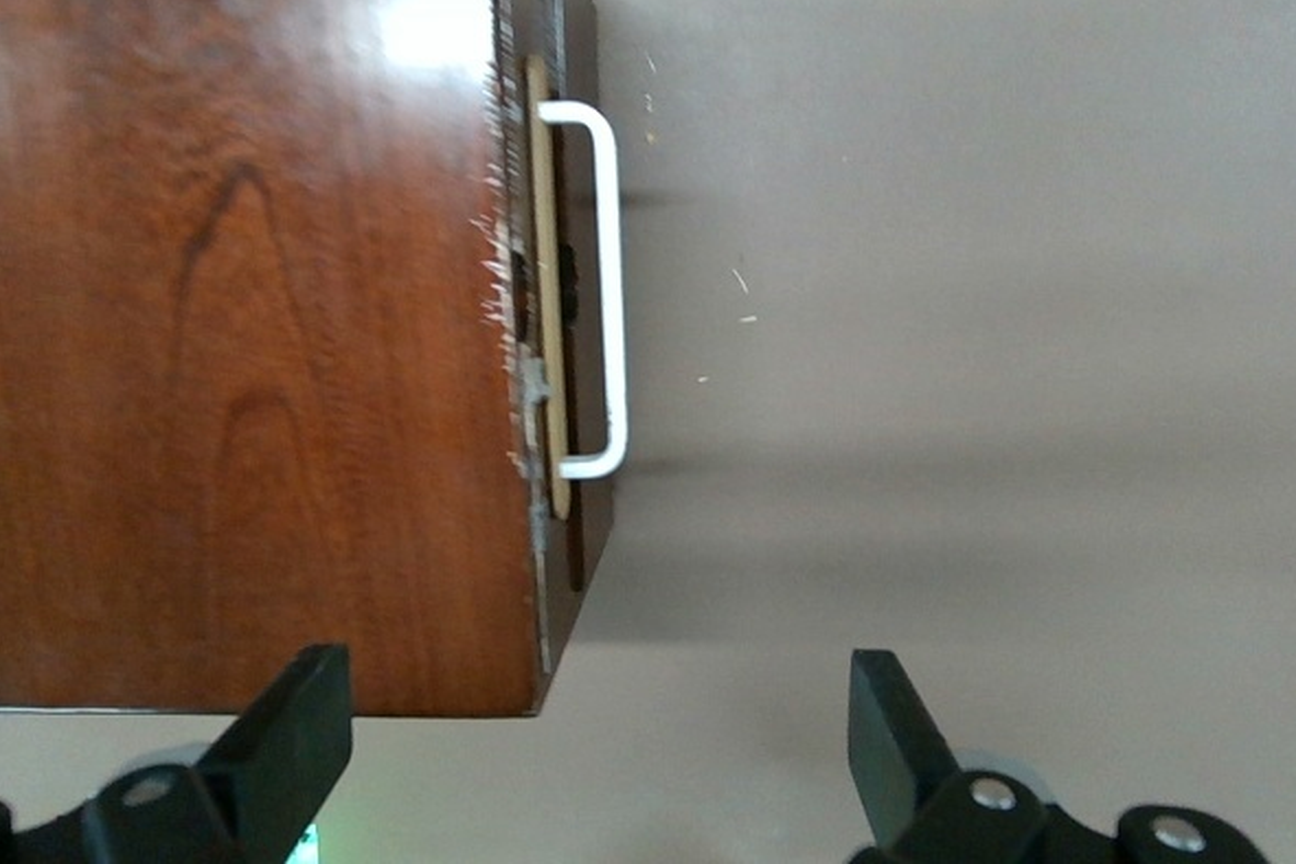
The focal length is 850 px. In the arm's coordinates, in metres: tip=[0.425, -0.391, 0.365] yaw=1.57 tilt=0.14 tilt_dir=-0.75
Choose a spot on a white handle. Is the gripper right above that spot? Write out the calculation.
White handle: at (558, 112)
Where the gripper would land: (696, 333)
Offset right in the image ~ -0.050 m
Offset up in the image ~ 0.122 m
Image right, in the arm's axes = (cos(yaw), sin(yaw)) = (cos(1.57), sin(1.57)) = (0.001, 1.000)
Image up, in the arm's axes = (-sin(yaw), cos(yaw)) = (-1.000, 0.001)
Move = offset right * image right + offset up * image up = -0.050 * (0.001, 1.000) + 0.122 * (-1.000, 0.001) = (-0.122, -0.050) m
Goal = tip + move = (0.425, -0.391) + (-0.122, -0.050) = (0.303, -0.441) m
Distance to move = sqrt((-0.122)**2 + (-0.050)**2) = 0.132 m
Lined up (within 0.02 m)? 0.132 >= 0.02, so no
